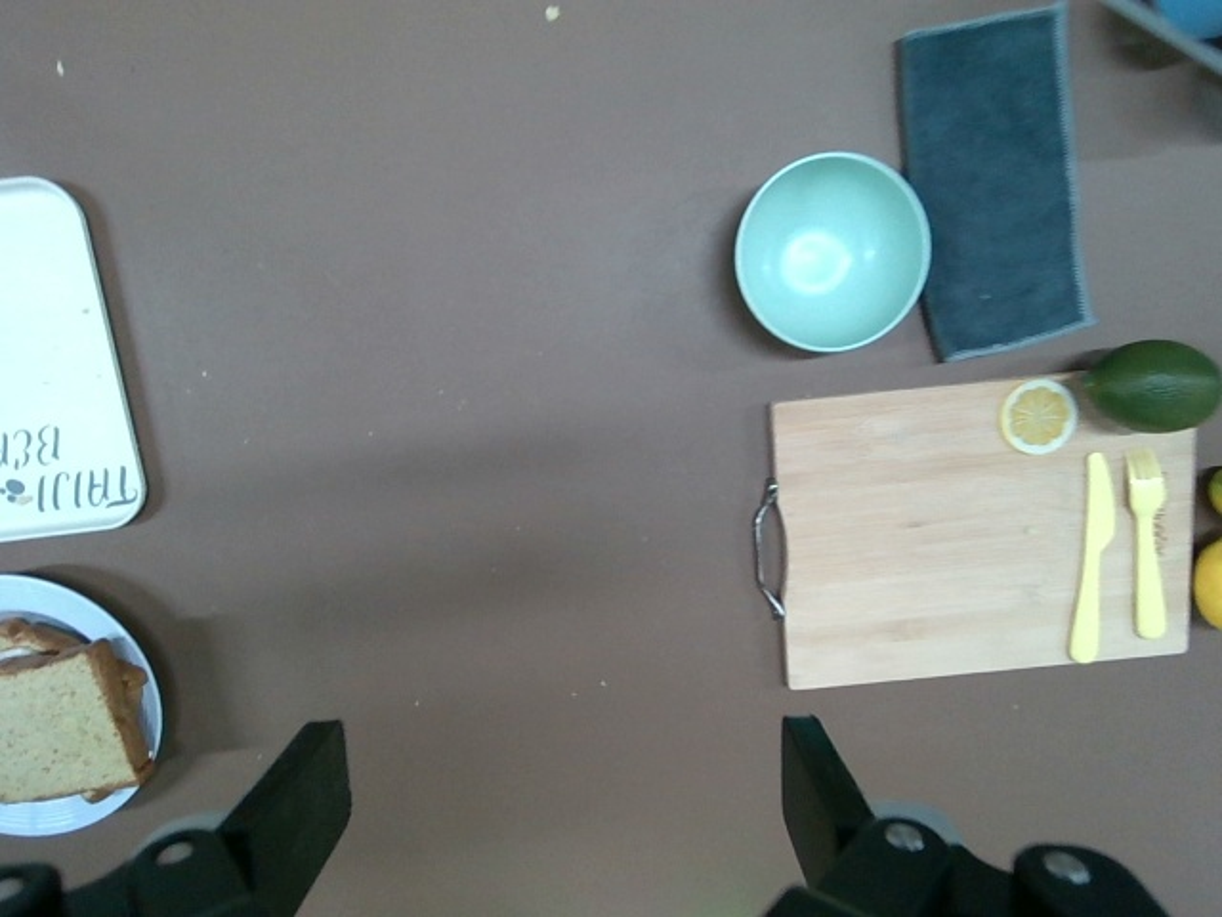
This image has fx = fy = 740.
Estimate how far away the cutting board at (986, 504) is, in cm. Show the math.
Real span ≈ 23.6 cm
Edges: (975, 384), (1001, 669)
Span in pixels = √((1001 - 975)² + (669 - 384)²) = 286 px
Depth = focal length × real span / span in pixels = 740 × 23.6 / 286 = 61.1 cm
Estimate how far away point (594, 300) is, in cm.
56.1
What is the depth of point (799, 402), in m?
0.565
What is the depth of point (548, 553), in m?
0.594
